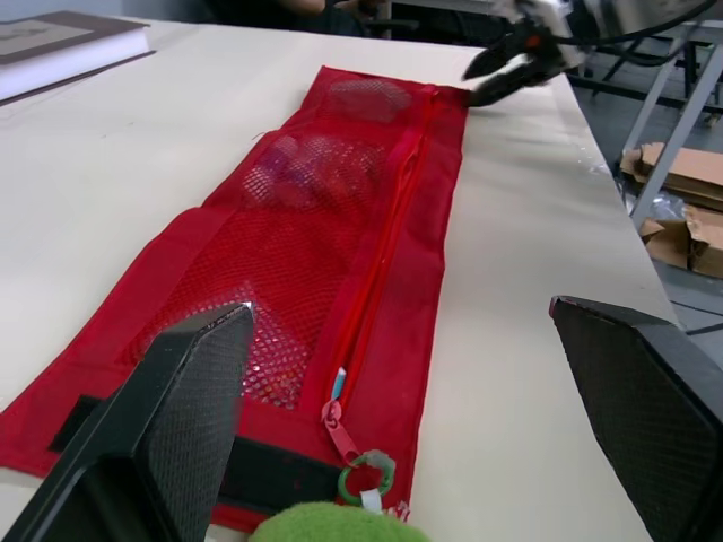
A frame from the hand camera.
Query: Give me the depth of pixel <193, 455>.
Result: About 0.069 m from the camera.
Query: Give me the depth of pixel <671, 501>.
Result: About 0.064 m from the camera.
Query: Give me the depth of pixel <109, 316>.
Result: About 0.219 m from the camera.
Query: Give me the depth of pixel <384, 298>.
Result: About 0.246 m from the camera.
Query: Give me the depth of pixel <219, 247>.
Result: About 0.260 m from the camera.
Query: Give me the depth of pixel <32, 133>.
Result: About 0.394 m from the camera.
